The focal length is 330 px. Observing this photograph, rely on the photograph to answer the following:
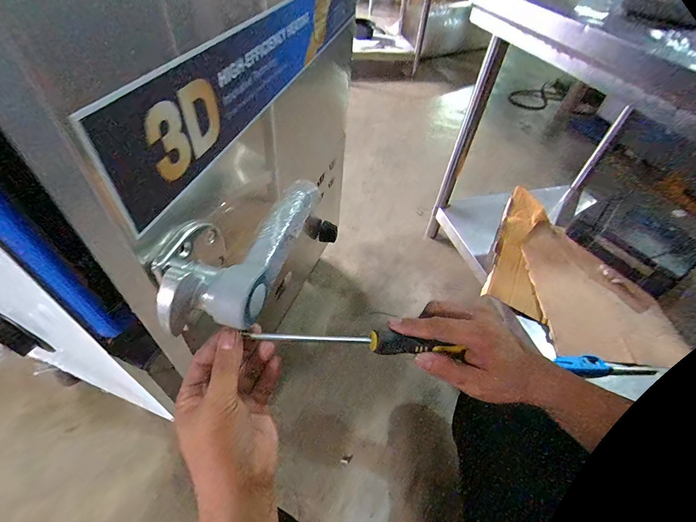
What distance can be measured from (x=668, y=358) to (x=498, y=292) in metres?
0.48

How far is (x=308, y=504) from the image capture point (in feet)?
2.27

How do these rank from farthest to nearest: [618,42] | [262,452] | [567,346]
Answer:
[567,346] → [618,42] → [262,452]

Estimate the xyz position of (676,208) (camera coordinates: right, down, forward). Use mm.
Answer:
(956, -151, 959)

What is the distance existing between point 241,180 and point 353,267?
64.0 cm

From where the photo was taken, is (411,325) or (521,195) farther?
(521,195)

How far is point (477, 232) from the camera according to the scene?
1.08 metres

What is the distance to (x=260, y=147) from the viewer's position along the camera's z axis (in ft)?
4.26

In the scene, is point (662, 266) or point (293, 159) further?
point (293, 159)

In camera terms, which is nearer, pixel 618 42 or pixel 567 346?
pixel 618 42

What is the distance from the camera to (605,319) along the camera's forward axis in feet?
3.04

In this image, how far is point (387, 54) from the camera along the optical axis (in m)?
2.51

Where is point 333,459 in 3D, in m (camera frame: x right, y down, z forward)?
(-0.033, 0.446, 0.740)

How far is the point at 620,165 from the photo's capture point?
1099mm

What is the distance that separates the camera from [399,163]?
1.50 metres

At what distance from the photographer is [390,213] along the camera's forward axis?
4.513 ft

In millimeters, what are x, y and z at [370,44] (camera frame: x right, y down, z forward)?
(166, -1610, 2458)

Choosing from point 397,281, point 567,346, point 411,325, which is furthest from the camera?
point 397,281

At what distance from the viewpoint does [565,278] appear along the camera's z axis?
0.97m

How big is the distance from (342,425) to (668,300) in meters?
0.97

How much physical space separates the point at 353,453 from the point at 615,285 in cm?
87.1

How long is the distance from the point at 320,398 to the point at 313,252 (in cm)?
46.5

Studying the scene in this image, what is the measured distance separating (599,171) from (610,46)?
73.3cm
